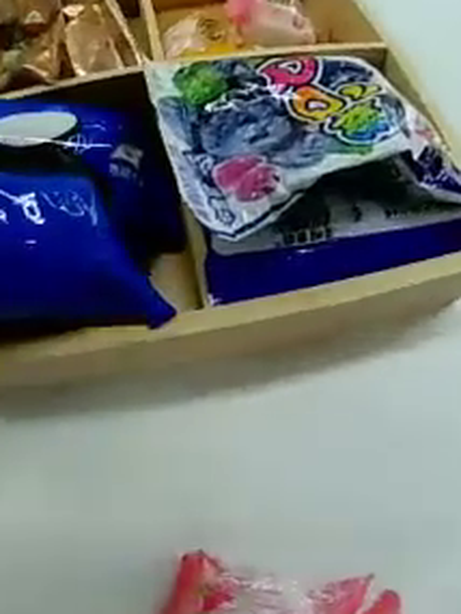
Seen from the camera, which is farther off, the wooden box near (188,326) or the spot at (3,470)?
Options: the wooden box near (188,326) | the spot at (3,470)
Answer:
the spot at (3,470)
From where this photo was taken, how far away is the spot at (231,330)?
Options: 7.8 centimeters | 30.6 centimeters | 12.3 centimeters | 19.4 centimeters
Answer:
12.3 centimeters
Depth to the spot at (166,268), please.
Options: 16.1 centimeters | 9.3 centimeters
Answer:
16.1 centimeters
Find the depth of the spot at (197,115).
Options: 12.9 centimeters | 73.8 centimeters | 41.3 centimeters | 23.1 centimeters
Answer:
12.9 centimeters
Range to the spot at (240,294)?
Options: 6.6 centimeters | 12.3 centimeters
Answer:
12.3 centimeters
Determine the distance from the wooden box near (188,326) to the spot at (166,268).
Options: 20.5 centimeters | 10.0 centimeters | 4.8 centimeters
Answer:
4.8 centimeters
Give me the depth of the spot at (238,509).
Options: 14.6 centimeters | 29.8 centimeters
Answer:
14.6 centimeters
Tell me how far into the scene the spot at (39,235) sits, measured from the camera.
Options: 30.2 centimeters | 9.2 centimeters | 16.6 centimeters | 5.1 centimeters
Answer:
9.2 centimeters
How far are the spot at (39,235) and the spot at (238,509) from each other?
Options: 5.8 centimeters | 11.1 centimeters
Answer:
11.1 centimeters
